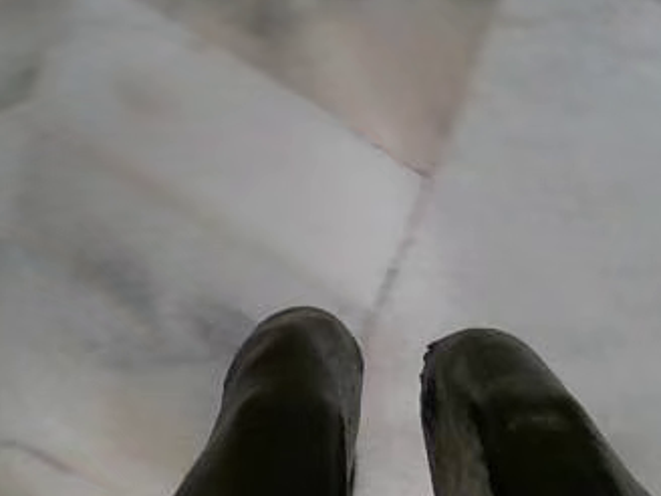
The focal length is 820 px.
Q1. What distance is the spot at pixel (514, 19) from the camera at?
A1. About 64.2 centimeters.

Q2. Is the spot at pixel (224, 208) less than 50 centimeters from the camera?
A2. Nope.

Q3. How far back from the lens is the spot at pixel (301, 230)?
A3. About 63.4 centimeters.

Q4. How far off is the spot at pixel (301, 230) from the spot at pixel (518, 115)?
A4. About 19.1 centimeters.

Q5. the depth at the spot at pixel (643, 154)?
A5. About 63.5 centimeters.

